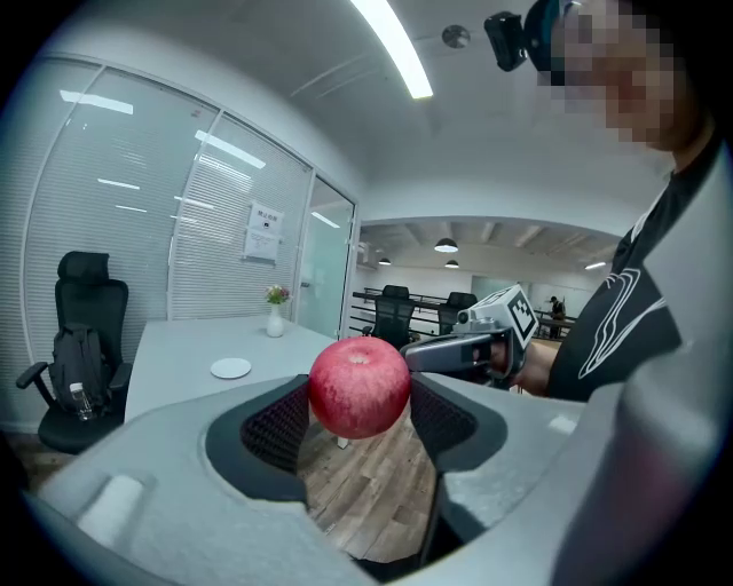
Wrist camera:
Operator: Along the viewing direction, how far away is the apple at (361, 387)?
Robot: Seen from the camera, the apple at (361, 387) lies at a depth of 8 cm.
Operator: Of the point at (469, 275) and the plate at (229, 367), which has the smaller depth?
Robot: In the comparison between the point at (469, 275) and the plate at (229, 367), the closer to the camera is the plate at (229, 367).
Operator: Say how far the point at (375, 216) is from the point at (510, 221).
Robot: The straight-line distance between the point at (375, 216) and the point at (510, 221) is 187 cm.
